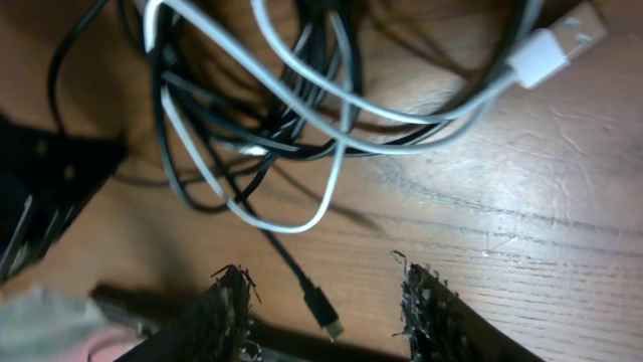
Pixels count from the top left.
Which is nearer to us in this shot, the point at (439, 203) or the point at (218, 153)? -> the point at (439, 203)
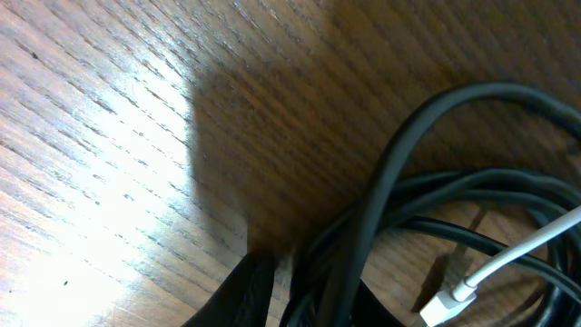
Which is nearer to us in this shot, the point at (113, 308) or the point at (61, 126)? -> the point at (61, 126)
